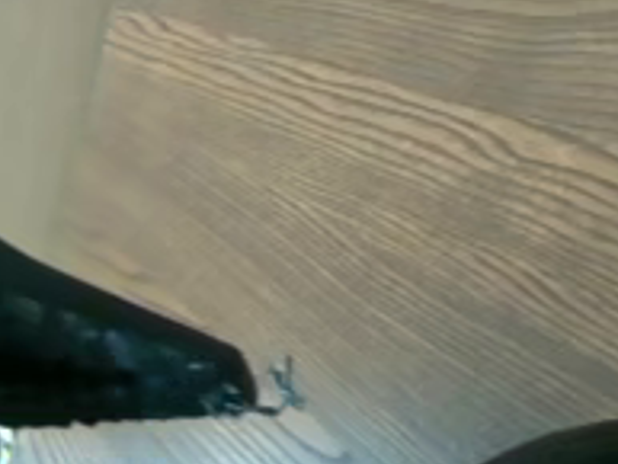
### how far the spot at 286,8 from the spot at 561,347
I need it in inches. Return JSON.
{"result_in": 11.6}

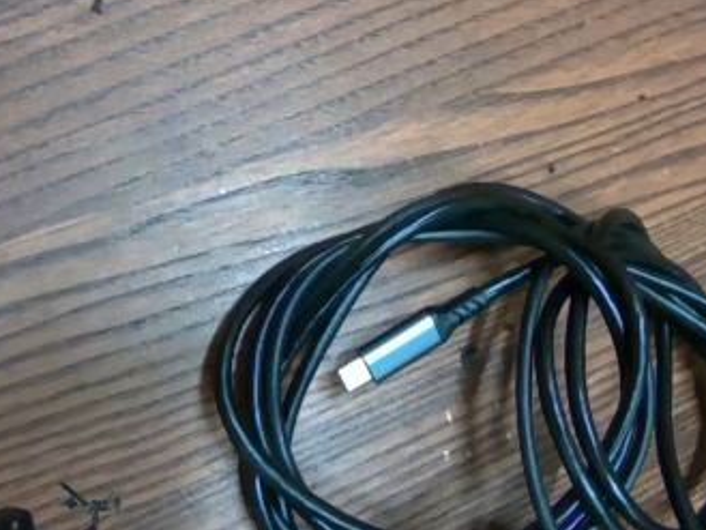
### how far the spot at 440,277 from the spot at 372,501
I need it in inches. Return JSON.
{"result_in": 2.6}

